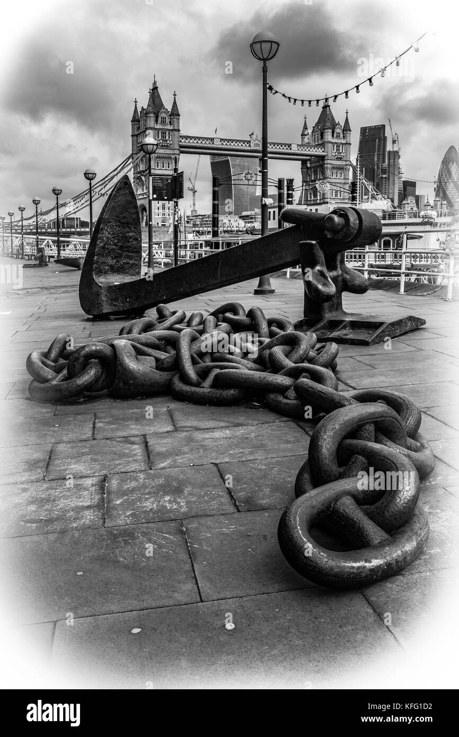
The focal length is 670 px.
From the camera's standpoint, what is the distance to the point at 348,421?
232 centimetres

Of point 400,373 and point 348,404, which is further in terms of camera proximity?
point 400,373

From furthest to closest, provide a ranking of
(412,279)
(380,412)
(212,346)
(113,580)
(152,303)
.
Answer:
(412,279), (152,303), (212,346), (380,412), (113,580)

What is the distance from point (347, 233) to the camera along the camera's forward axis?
5.71 m

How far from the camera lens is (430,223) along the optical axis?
7081 cm

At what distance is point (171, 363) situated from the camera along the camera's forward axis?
4.29m

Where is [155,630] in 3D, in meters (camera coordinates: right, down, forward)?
(-0.19, 0.68, 1.74)

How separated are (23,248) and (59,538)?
160 feet

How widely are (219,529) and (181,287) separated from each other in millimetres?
4673

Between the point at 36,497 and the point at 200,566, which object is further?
the point at 36,497

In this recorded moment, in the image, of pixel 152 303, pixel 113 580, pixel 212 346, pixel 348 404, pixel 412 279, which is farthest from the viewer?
pixel 412 279

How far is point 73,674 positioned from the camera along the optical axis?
1.58 meters

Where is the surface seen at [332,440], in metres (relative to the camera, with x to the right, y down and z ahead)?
(0.35, 0.24, 2.27)

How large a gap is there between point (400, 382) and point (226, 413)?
1.35m

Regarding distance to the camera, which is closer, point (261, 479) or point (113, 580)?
point (113, 580)

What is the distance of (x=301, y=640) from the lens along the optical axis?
168 centimetres

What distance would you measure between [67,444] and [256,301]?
703 cm

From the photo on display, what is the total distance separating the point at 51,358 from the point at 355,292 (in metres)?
3.12

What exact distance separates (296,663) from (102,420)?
7.93ft

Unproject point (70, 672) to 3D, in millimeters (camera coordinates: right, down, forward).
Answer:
(-380, 723, 1589)

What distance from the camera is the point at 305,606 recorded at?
184 cm

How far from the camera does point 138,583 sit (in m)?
1.98

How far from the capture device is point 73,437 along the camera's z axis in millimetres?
3500
